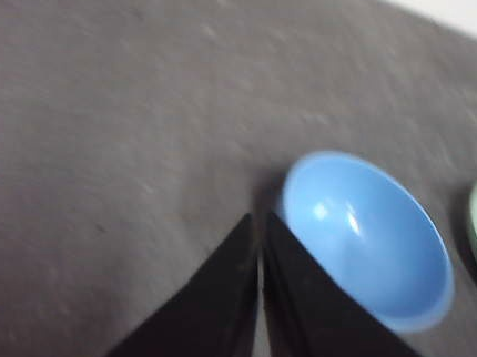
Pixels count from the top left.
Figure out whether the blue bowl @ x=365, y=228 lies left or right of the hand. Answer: right
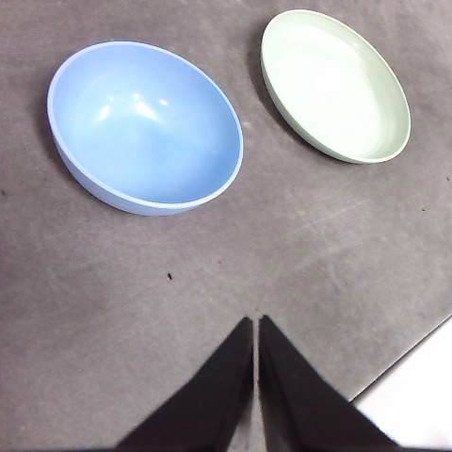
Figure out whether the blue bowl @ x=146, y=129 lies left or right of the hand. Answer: left
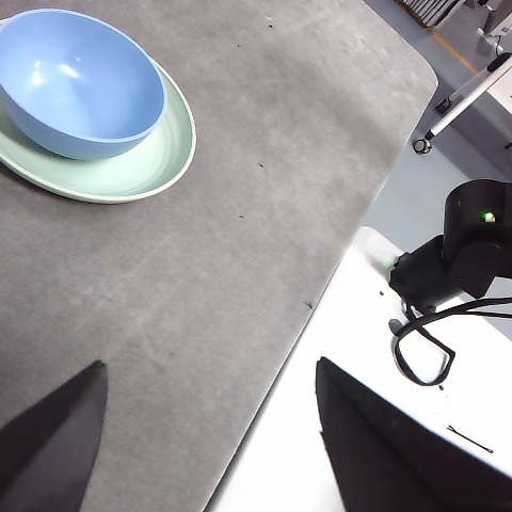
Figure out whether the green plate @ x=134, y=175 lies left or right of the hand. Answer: left
